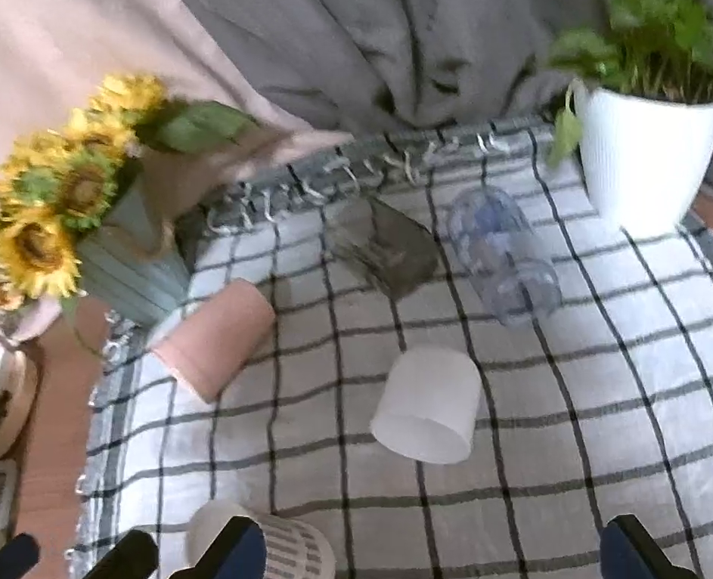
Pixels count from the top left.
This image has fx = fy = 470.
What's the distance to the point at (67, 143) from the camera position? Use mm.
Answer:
About 379mm
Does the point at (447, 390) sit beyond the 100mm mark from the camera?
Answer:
Yes
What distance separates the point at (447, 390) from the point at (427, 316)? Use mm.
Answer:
About 129mm
